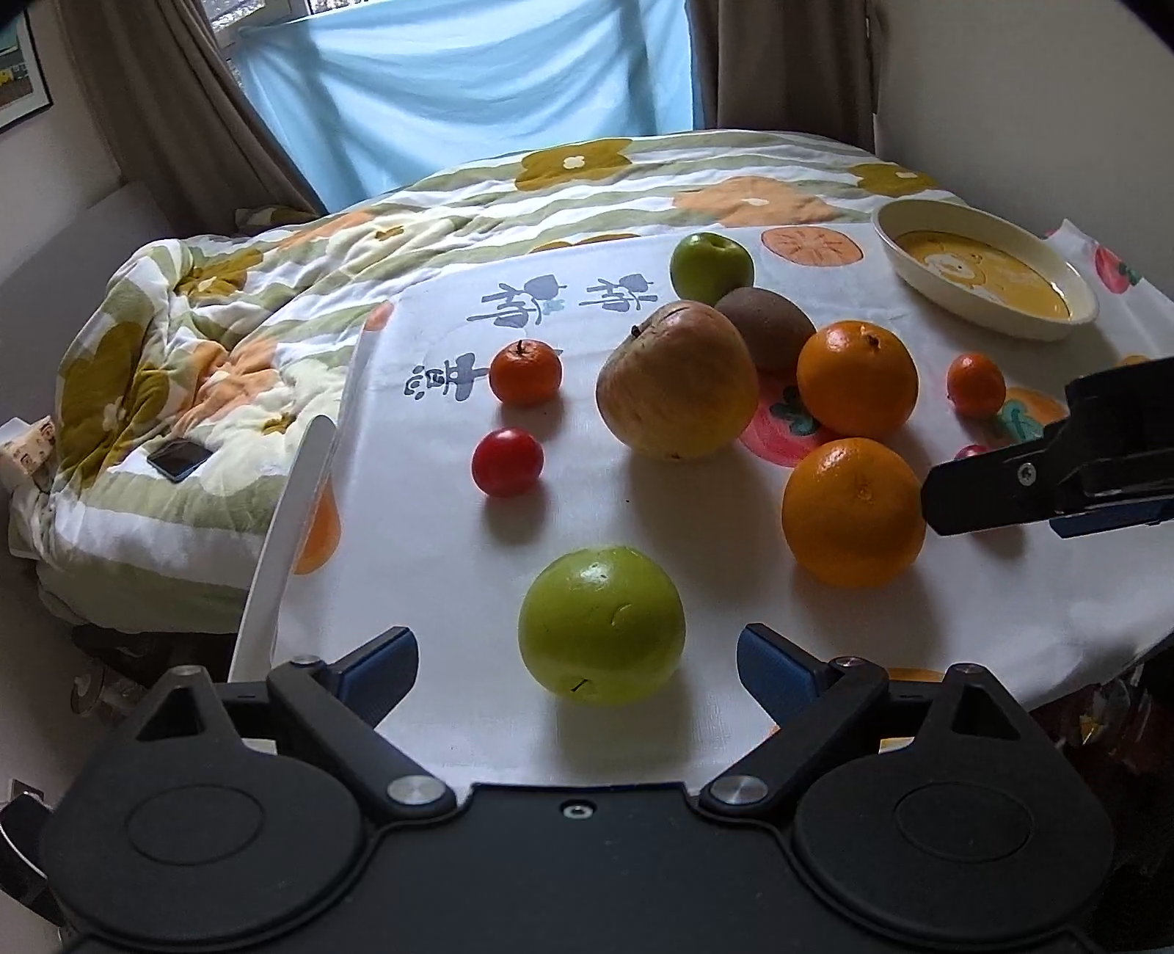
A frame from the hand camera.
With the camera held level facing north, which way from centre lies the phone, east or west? west
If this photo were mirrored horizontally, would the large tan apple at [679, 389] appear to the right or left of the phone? left
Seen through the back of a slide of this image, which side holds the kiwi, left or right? left
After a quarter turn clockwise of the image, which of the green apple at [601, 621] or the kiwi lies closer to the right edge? the kiwi
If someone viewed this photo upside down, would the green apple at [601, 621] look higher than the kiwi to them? yes
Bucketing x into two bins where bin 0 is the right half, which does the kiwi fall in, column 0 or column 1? column 0
